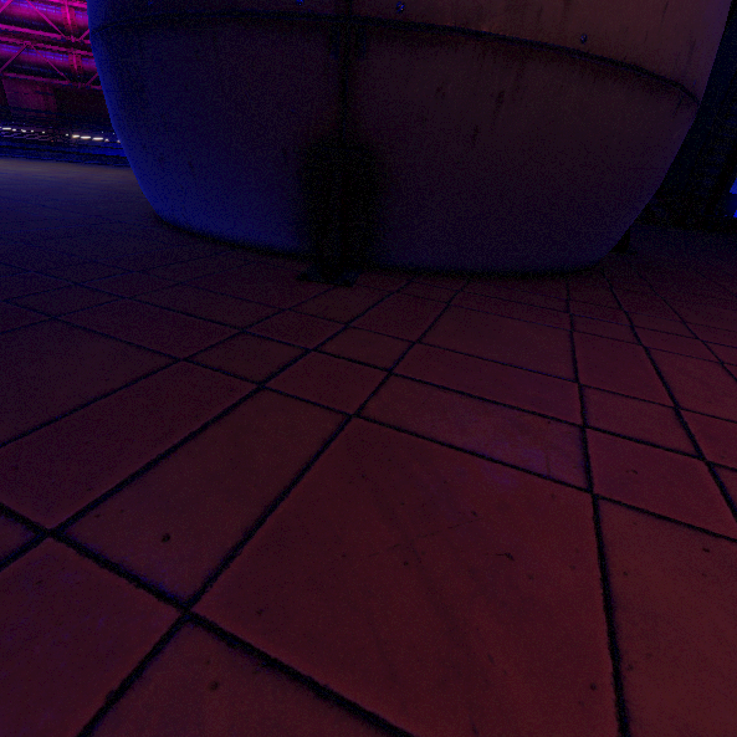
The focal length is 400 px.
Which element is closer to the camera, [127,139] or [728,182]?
[127,139]

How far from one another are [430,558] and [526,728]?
0.38 metres

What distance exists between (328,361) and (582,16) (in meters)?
3.09

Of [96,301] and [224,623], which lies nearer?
[224,623]

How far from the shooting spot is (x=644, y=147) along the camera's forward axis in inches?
147

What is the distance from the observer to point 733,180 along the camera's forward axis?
14648 mm

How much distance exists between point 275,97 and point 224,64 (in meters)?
0.47

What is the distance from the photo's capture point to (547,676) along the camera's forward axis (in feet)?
2.67

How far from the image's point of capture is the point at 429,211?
347 centimetres

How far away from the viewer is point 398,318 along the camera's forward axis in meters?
2.67

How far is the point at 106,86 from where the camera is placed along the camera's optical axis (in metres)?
4.16

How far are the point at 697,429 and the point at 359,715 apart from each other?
1861 millimetres

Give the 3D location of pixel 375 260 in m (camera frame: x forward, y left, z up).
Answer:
(3.84, -0.07, 1.03)

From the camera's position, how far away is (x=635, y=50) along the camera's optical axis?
3.12m

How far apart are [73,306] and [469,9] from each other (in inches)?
124

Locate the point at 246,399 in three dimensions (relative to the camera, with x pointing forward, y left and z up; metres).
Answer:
(1.62, 0.50, -0.13)

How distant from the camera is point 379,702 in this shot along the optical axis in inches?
29.2

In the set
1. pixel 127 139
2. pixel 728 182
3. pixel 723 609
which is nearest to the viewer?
pixel 723 609

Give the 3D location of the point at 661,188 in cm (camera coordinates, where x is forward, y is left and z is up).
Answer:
(1457, -1050, 643)

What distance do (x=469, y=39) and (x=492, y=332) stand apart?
203 centimetres

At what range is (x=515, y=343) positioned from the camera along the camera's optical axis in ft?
8.14

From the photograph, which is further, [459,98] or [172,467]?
[459,98]

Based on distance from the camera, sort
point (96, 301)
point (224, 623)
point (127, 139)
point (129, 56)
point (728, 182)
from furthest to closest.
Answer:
point (728, 182)
point (127, 139)
point (129, 56)
point (96, 301)
point (224, 623)
